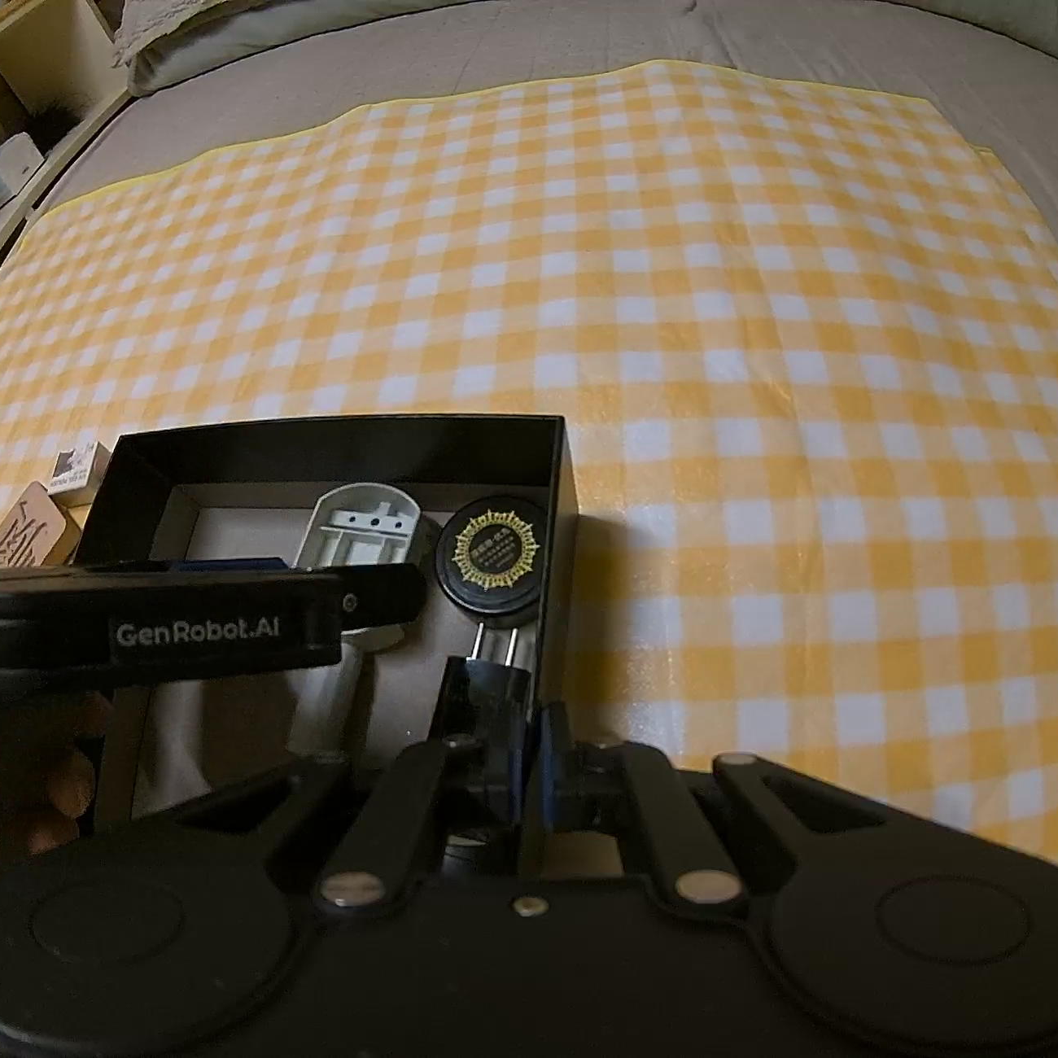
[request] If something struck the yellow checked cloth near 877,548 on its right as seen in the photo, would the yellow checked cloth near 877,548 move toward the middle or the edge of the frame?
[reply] the middle
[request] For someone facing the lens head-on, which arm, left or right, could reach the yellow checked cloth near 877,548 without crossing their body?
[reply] left
